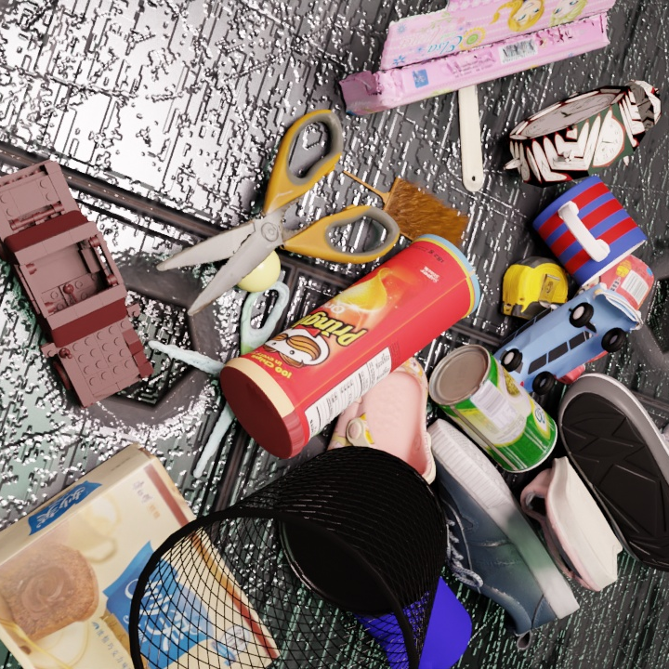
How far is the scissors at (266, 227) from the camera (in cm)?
65.8
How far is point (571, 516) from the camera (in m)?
0.743
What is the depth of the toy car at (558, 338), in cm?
78.4
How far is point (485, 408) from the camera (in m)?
0.753
